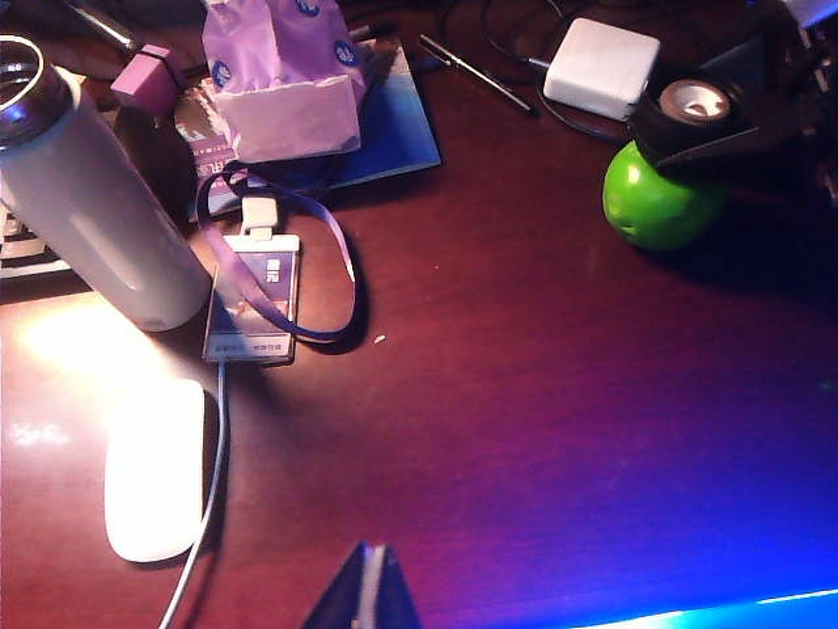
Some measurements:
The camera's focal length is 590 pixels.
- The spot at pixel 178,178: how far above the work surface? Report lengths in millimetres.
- 24 millimeters
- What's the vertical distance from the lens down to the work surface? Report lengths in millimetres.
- 377 millimeters
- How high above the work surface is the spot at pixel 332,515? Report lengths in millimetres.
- 0 millimeters
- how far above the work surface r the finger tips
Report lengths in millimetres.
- 276 millimeters
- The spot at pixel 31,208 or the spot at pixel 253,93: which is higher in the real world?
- the spot at pixel 31,208
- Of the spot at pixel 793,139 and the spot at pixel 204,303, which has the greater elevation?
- the spot at pixel 793,139
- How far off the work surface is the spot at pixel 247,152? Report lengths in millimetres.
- 41 millimeters
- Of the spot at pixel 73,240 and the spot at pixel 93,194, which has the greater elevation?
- the spot at pixel 93,194
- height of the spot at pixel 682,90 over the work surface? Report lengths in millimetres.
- 108 millimeters
